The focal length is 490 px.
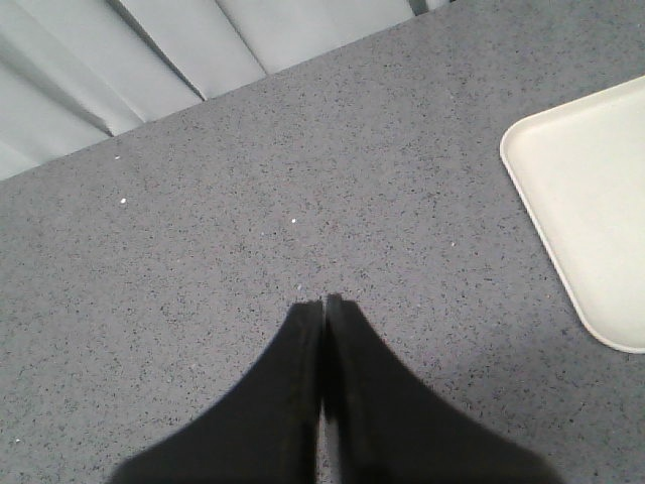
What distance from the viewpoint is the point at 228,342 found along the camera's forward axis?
1.478 ft

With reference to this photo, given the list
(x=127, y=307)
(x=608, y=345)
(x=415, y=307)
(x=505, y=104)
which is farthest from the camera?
(x=127, y=307)

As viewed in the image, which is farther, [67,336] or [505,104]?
[67,336]

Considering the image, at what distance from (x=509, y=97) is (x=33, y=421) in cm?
55.6

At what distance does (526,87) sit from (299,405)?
0.478 m

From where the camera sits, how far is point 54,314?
542mm

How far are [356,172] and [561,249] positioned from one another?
0.201 meters

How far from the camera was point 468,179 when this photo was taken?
0.452 metres

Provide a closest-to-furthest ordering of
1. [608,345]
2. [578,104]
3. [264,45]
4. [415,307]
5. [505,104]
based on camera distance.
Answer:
[608,345]
[415,307]
[578,104]
[505,104]
[264,45]

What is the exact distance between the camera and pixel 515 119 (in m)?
0.467

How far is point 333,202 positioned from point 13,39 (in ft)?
1.267

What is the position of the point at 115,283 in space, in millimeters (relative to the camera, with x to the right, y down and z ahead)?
(-223, 69, 534)

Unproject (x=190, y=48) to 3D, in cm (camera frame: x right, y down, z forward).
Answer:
(-15.0, -19.3, 56.3)

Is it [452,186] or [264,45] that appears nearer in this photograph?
[452,186]

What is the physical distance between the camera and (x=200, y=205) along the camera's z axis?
548 millimetres

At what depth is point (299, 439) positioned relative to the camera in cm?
6.9

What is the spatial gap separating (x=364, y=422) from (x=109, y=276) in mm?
530

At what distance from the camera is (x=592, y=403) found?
33.3 centimetres

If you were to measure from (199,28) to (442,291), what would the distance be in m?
0.382

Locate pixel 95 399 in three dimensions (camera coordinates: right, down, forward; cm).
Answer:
(-21.4, 16.9, 46.8)

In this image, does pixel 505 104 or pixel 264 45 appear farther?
pixel 264 45

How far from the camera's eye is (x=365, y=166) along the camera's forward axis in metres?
0.499

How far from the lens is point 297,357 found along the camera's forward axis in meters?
0.091
